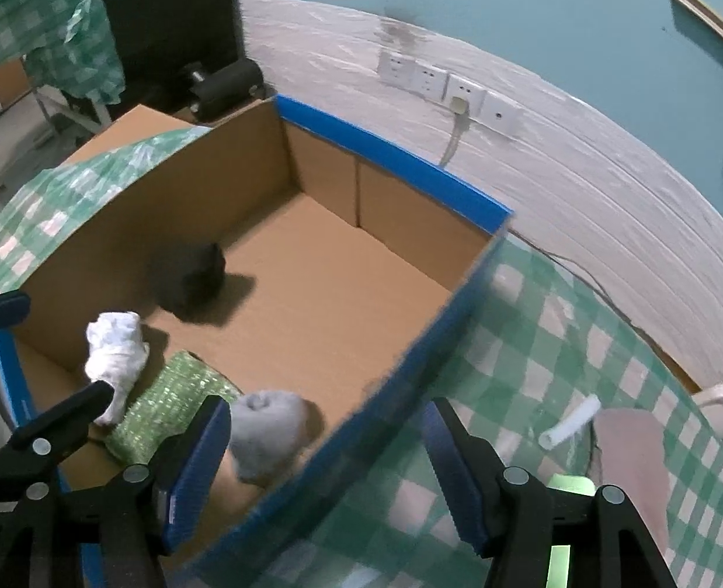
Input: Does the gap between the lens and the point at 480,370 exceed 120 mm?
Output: yes
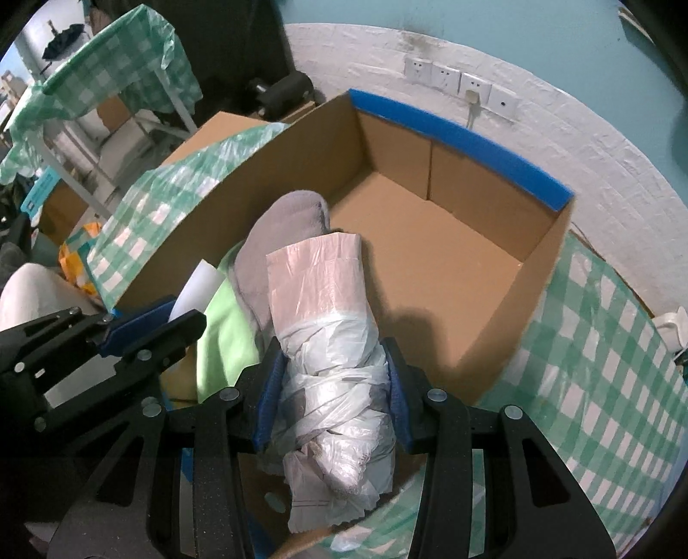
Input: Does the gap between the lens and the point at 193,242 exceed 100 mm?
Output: yes
